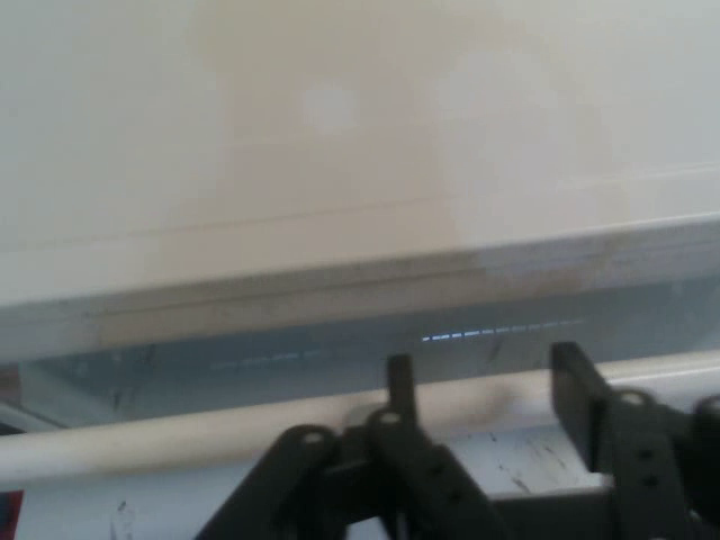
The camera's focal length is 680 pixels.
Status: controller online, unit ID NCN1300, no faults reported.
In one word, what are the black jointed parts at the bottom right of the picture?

Gripper

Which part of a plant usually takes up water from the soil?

The roots

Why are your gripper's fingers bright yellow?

They aren't yellow; they're black.

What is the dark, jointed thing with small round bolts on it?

Your gripper

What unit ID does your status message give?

The unit ID is NCN1300.

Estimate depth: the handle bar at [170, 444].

About 8.6 in

